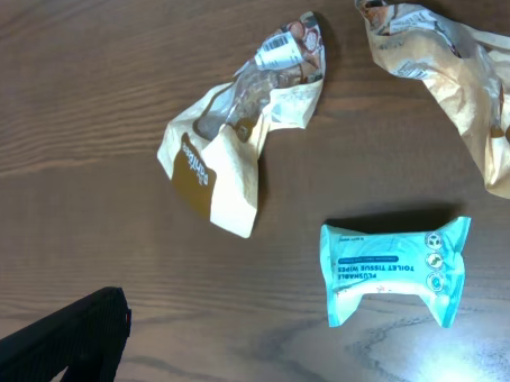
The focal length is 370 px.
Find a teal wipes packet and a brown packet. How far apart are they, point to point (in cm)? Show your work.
Teal wipes packet: at (401, 263), depth ~ 28.0 cm
Brown packet: at (273, 100), depth ~ 29.8 cm
Offset across the image ~ 16.3 cm
Depth offset = 29.8 - 28.0 = 1.8 cm
Total distance = sqrt(offset across the image**2 + depth offset**2) = sqrt(16.3**2 + 1.8**2) = 16.4 cm
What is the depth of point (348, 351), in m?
0.335
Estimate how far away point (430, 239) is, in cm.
28.0
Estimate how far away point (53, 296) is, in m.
0.457
